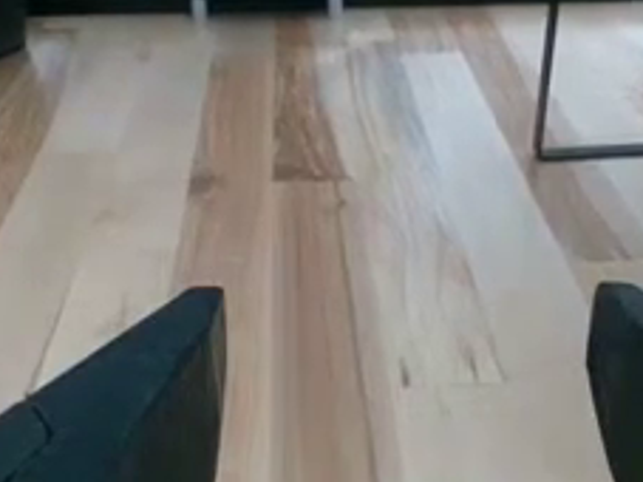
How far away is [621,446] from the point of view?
0.320 ft

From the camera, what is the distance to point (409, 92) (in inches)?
22.84

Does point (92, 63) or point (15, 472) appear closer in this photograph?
point (15, 472)

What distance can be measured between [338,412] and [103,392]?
263 millimetres

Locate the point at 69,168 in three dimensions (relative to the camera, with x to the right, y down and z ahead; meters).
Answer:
(-0.137, -0.040, 0.498)

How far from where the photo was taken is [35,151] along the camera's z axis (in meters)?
0.52

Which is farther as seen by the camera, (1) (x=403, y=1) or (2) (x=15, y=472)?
(1) (x=403, y=1)

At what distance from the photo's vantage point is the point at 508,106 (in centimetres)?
56.1

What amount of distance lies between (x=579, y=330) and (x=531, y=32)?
1.190 feet

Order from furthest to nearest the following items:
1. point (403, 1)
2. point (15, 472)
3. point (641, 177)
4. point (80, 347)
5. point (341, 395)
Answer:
point (403, 1) > point (641, 177) > point (80, 347) > point (341, 395) > point (15, 472)

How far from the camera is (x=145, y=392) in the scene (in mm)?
77

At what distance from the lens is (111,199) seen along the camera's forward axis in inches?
18.50

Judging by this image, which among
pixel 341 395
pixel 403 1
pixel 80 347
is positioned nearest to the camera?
pixel 341 395

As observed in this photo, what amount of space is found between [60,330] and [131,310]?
30 mm

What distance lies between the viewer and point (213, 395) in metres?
0.10

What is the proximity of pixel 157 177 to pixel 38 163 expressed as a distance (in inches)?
2.84

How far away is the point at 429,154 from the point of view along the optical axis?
0.51 m

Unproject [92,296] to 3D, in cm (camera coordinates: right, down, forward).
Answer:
(-9.8, 2.3, 39.7)

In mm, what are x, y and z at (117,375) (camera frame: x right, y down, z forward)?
(-18, 12, 81)

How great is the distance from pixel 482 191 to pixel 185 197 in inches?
6.00

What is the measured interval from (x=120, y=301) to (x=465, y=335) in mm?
145

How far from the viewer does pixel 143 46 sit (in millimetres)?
658

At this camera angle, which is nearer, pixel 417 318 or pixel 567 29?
pixel 417 318
